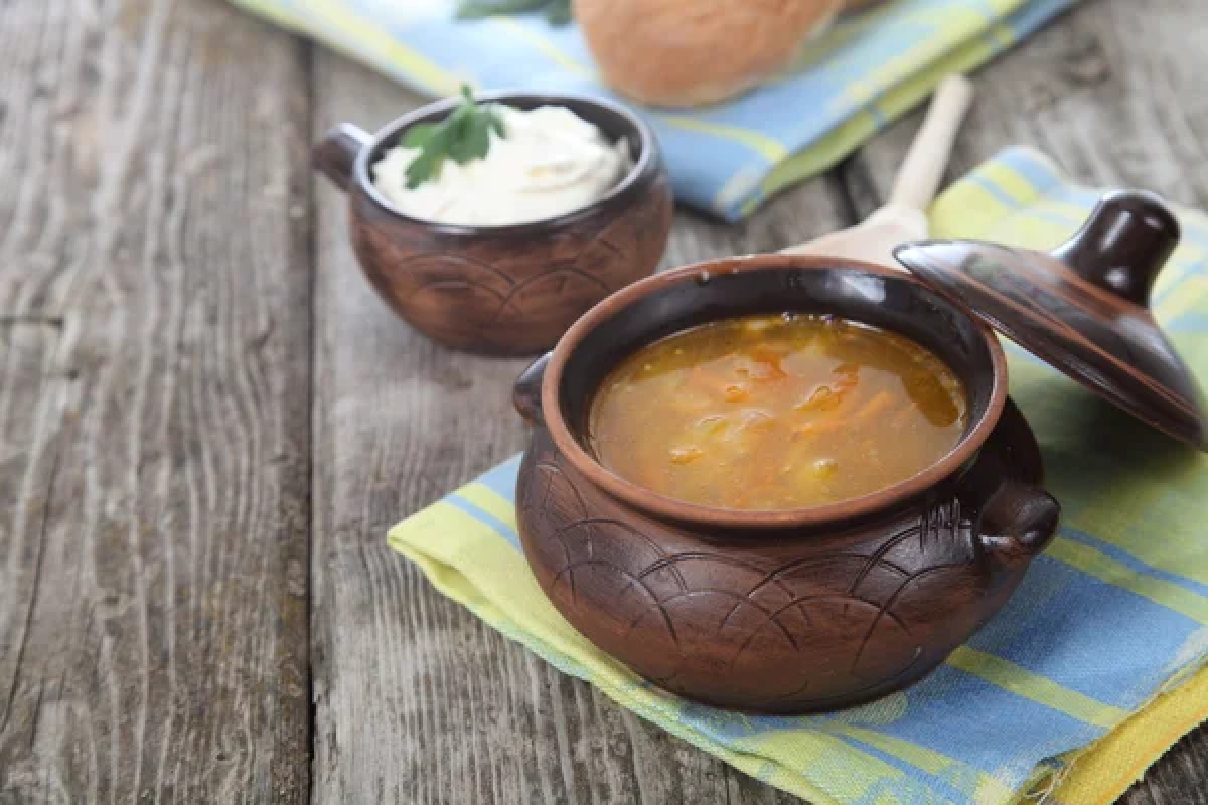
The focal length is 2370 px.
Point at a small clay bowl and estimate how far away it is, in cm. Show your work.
Pixel: (778, 562)
Endpoints: (520, 494), (1055, 526)
Apparent size = √((1055 - 520)² + (526 - 494)²) = 536 px
Physical size ≈ 14.3 cm
Distance from the camera = focal length · physical size / apparent size = 2370 · 14.3 / 536 = 63.2 cm
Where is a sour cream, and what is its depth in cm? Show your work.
Pixel: (512, 172)
Endpoints: (379, 192), (627, 151)
Apparent size = √((627 - 379)² + (192 - 151)²) = 251 px
Physical size ≈ 8.8 cm
Distance from the camera = focal length · physical size / apparent size = 2370 · 8.8 / 251 = 83.1 cm
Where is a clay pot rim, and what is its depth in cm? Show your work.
Pixel: (760, 516)
Endpoints: (542, 399), (997, 419)
Apparent size = √((997 - 542)² + (419 - 399)²) = 455 px
Physical size ≈ 11.9 cm
Distance from the camera = focal length · physical size / apparent size = 2370 · 11.9 / 455 = 62.0 cm
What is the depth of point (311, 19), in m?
1.12
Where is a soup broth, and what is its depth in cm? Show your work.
Pixel: (776, 411)
Endpoints: (590, 423), (965, 403)
Apparent size = √((965 - 590)² + (423 - 403)²) = 376 px
Physical size ≈ 10.7 cm
Distance from the camera = focal length · physical size / apparent size = 2370 · 10.7 / 376 = 67.4 cm
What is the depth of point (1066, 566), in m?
0.70
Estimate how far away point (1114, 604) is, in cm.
68.3
